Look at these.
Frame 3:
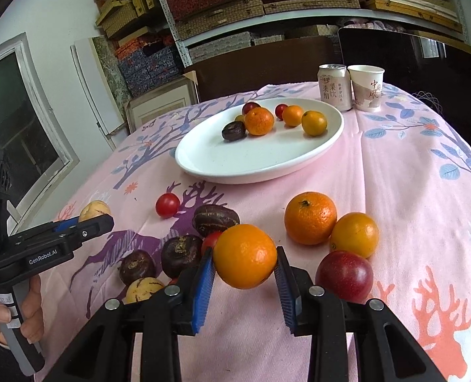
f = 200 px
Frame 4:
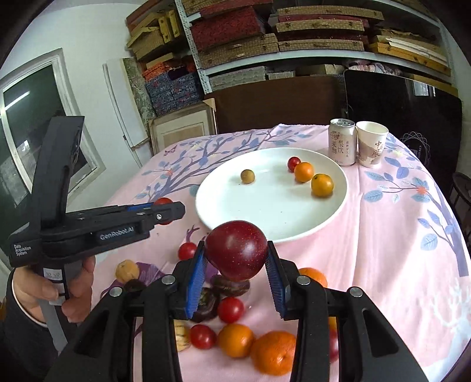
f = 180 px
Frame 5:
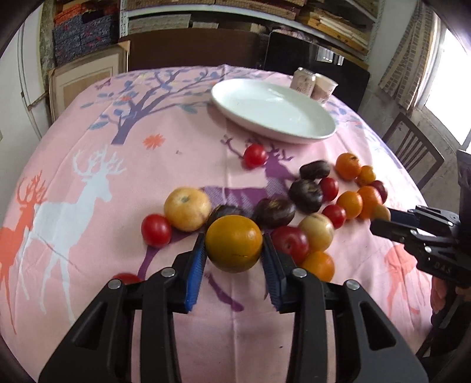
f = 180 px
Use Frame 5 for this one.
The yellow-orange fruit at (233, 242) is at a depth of 4.0 in.
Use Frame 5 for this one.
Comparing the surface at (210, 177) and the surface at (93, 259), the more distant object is the surface at (210, 177).
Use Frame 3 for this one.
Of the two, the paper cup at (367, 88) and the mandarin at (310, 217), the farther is the paper cup.
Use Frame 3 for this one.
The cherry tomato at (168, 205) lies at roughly 9.1 in from the camera.
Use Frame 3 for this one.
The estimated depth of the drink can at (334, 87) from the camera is 12.0 in.
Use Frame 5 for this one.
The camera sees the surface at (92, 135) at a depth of 9.0 in.
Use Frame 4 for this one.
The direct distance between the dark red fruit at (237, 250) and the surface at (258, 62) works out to 47.5 in.
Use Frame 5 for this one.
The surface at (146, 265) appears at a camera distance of 5.6 in.
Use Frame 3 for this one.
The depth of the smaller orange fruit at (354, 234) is 4.8 in.
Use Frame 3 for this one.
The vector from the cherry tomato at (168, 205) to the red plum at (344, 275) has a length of 7.8 in.
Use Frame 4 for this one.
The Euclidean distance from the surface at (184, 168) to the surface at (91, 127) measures 43.9 in.
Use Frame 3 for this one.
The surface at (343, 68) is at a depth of 11.2 in.
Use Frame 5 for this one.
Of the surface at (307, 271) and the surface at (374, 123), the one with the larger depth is the surface at (374, 123).
